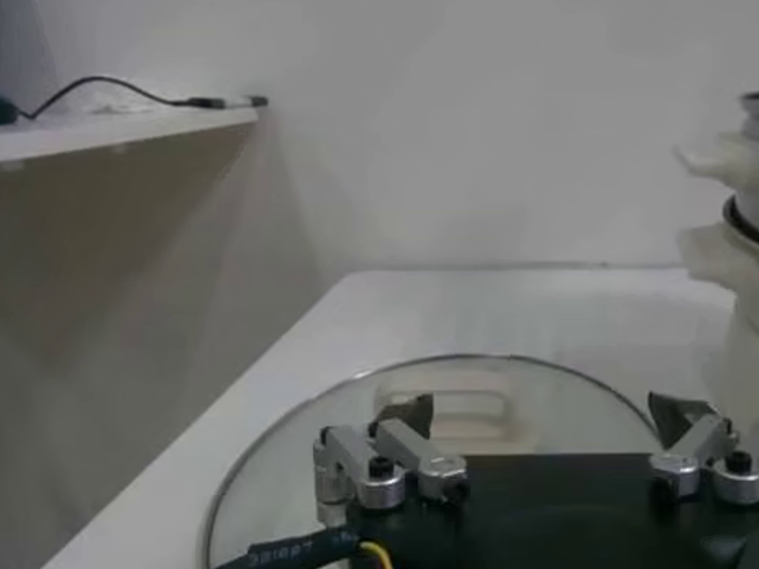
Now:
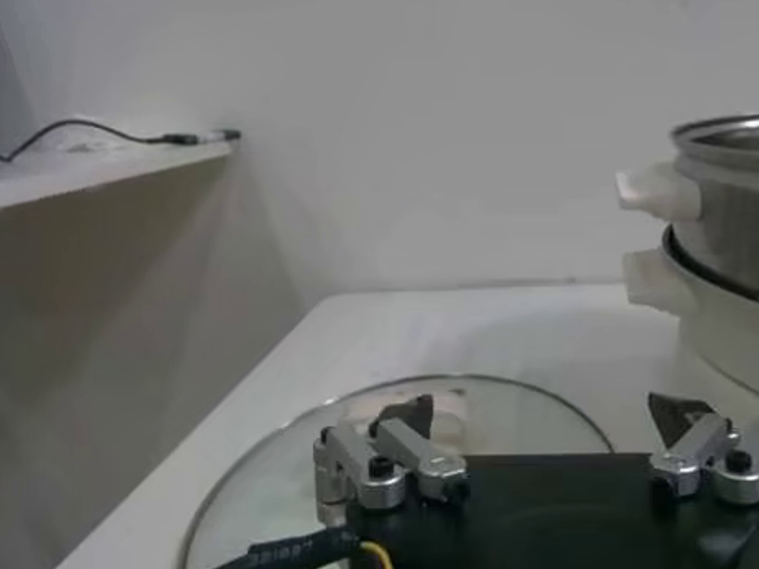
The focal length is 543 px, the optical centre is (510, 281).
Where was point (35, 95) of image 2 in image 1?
[60, 54]
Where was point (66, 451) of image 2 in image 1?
[85, 419]
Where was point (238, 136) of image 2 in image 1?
[265, 103]
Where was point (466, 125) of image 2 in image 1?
[501, 96]
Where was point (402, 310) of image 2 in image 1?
[428, 287]
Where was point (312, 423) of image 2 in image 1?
[342, 398]
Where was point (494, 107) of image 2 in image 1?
[530, 78]
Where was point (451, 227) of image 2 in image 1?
[481, 203]
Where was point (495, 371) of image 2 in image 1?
[528, 351]
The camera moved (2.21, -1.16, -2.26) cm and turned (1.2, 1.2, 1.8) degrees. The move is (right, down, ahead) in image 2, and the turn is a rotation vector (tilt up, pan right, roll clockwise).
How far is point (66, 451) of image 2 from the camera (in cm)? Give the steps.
In image 1: (85, 419)
Lens distortion: small
Corrected for the turn = (85, 419) rotated by (-1.2, -1.2, -1.8) degrees = (69, 447)
Parallax in y = 447 - 451 = -4 px, too small to triangulate
Estimated depth ≈ 84.8 cm
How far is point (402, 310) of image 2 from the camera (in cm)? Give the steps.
In image 1: (428, 287)
Lens distortion: small
Corrected for the turn = (428, 287) rotated by (-1.2, -1.2, -1.8) degrees = (417, 301)
Parallax in x = 417 - 402 = 15 px
Pixels from centre = 417 - 510 = -93 px
Depth = (focal length * move right - pixels from centre * move ahead) / parallax = (543 * 2.21 - (-93) * (-2.26)) / 15 = (1200.03 - 210.18) / 15 = 989.85 / 15 = 66.0 cm
